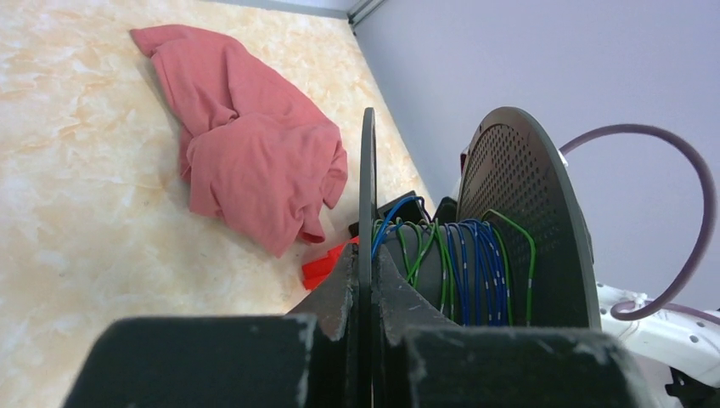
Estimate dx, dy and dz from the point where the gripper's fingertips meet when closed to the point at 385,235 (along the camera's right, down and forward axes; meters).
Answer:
(0.009, -0.005, 0.015)

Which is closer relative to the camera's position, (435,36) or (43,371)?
(43,371)

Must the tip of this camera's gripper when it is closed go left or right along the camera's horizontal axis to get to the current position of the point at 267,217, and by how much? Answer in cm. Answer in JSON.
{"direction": "left", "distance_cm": 12.0}

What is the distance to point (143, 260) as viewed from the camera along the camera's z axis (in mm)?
375

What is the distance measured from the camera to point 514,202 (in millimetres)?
152

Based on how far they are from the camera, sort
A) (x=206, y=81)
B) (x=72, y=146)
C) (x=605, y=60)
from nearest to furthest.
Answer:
(x=72, y=146) < (x=206, y=81) < (x=605, y=60)

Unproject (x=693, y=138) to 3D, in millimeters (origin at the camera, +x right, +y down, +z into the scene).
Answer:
(545, -108, 604)

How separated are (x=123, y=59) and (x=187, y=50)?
0.075 metres

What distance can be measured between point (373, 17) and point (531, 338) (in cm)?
94.1

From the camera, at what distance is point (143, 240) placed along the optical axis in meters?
0.382

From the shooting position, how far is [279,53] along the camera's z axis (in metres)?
0.621

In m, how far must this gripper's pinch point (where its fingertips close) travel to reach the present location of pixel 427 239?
0.034

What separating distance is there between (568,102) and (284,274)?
604mm

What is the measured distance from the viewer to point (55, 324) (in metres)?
0.313

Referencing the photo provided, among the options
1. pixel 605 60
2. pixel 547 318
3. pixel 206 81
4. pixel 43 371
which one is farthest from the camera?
pixel 605 60

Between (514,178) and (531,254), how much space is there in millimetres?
33

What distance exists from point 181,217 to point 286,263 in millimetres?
148

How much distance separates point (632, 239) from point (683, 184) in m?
0.130

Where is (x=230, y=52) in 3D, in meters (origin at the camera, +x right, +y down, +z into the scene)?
(-0.196, -0.219, 0.528)

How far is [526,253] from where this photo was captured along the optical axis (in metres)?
0.141

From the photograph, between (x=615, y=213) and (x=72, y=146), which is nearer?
(x=72, y=146)

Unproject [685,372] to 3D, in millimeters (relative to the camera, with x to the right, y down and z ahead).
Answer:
(337, 177, 382)

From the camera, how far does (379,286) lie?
0.098m

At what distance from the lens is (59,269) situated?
12.81 inches

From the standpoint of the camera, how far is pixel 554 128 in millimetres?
716

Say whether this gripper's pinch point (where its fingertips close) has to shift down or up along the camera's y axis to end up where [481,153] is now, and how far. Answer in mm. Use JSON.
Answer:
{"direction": "up", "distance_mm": 45}

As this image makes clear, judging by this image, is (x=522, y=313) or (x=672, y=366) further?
(x=672, y=366)
